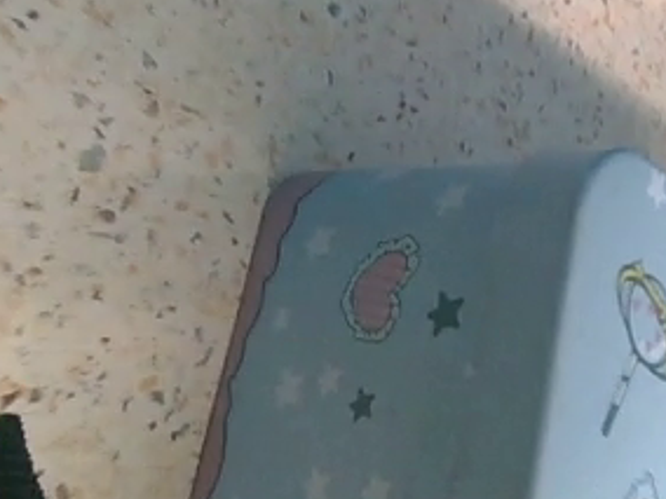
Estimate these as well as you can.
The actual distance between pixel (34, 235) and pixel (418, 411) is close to 7 cm.
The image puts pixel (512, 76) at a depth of 23 cm.
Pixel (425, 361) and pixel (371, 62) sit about 9 cm from each other.
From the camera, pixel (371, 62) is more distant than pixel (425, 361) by 6 cm.
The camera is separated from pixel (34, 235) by 15 cm.
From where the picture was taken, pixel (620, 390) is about 13 cm away.
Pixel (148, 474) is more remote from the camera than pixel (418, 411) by 3 cm.
